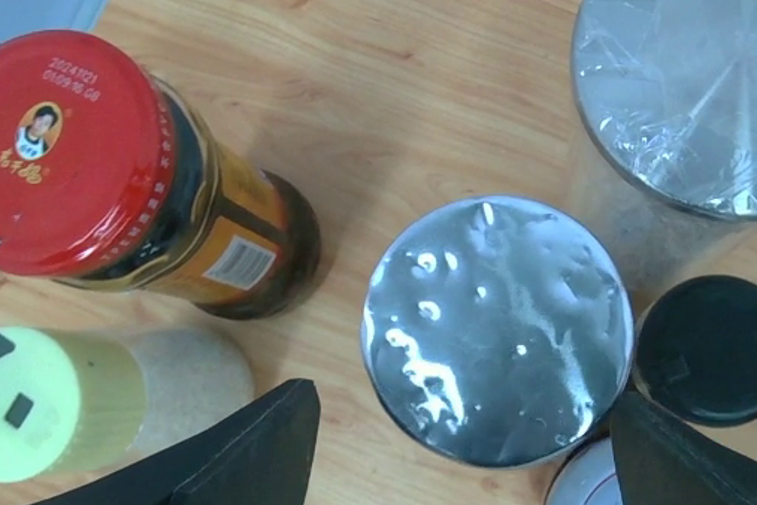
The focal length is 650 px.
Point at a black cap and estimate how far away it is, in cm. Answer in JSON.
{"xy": [718, 344], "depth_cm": 17.1}
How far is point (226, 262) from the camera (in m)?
0.218
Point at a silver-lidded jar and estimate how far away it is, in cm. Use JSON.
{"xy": [497, 311], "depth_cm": 12.2}
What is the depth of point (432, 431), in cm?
12.1
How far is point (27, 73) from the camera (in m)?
0.164
